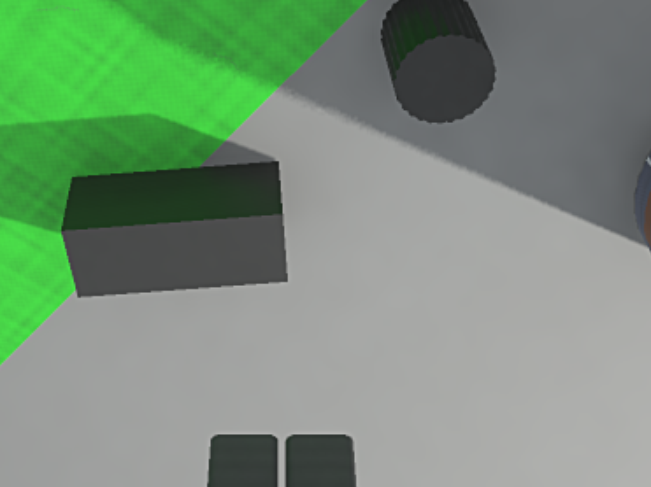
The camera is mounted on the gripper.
As seen in the photo, which lies farther from the camera: point column 299, row 351 or the block at column 176, row 230?
Answer:
point column 299, row 351
From the camera's point of view, is the cap at column 437, row 55 more than 50 centimetres away?
Answer:
nope
Which object lies further away from the lens, point column 576, row 76 or point column 351, row 307?
Answer:
point column 351, row 307
Estimate how far the cap at column 437, row 55 lies from the block at column 176, row 230 in the physical scene. [cm] A rough figure will do. Number only.
Answer:
8
distance from camera to point column 248, row 177? [cm] A rough figure will do. Number only.
Answer:
26
